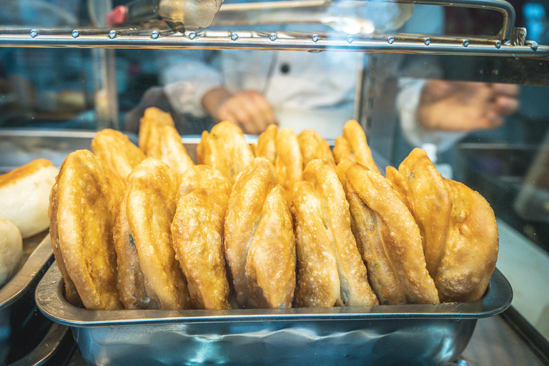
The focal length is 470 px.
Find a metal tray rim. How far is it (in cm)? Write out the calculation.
Position in the image: (246, 315)
Endpoints: (39, 308), (507, 304)
Apparent span = sqrt((507 - 39)^2 + (308 - 304)^2) = 468 px
True span: about 33.1 cm
Depth = focal length * true span / apparent span = 470 * 33.1 / 468 = 33.2 cm
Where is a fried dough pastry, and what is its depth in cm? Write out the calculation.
Position in the image: (86, 230)
Endpoints: (79, 150), (92, 309)
Apparent span = sqrt((92 - 79)^2 + (309 - 150)^2) = 160 px
True span: about 11.8 cm
Depth = focal length * true span / apparent span = 470 * 11.8 / 160 = 34.7 cm
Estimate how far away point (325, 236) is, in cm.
34.8
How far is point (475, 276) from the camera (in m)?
0.353
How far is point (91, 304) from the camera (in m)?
0.335
